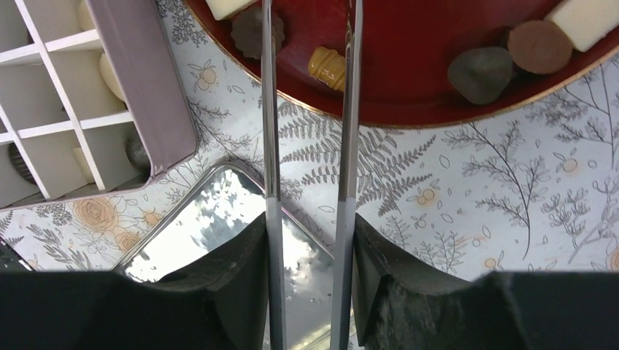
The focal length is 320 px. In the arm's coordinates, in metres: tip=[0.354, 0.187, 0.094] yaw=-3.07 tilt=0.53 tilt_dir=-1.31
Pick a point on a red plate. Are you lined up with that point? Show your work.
Red plate: at (420, 32)
Going straight down, the gripper lands at: (325, 162)
Offset right in the image ≈ 0.056 m
Offset up in the image ≈ 0.086 m
Image right, in the arm's axes = (cos(yaw), sin(yaw)) = (cos(-3.07), sin(-3.07)) = (-0.997, -0.072)
Image up, in the arm's axes = (-sin(yaw), cos(yaw)) = (0.072, -0.997)
Move = offset right × image right + offset up × image up = 0.056 × (-0.997, -0.072) + 0.086 × (0.072, -0.997) = (-0.050, -0.090) m
New position = tip + move = (0.354, 0.187) + (-0.050, -0.090) = (0.304, 0.097) m
Distance to move = √((-0.050)² + (-0.090)²) = 0.103 m
Lined up (within 0.02 m)? 0.103 ≥ 0.02, so no
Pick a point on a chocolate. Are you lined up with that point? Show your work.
Chocolate: at (540, 47)
Going straight down, the gripper lands at: (325, 162)
Offset right in the image ≈ 0.118 m
Offset up in the image ≈ 0.077 m
Image right, in the arm's axes = (cos(yaw), sin(yaw)) = (cos(-3.07), sin(-3.07)) = (-0.997, -0.072)
Image up, in the arm's axes = (-sin(yaw), cos(yaw)) = (0.072, -0.997)
Move = offset right × image right + offset up × image up = 0.118 × (-0.997, -0.072) + 0.077 × (0.072, -0.997) = (-0.112, -0.085) m
New position = tip + move = (0.354, 0.187) + (-0.112, -0.085) = (0.242, 0.102) m
Distance to move = √((-0.112)² + (-0.085)²) = 0.141 m
Lined up (within 0.02 m)? 0.141 ≥ 0.02, so no
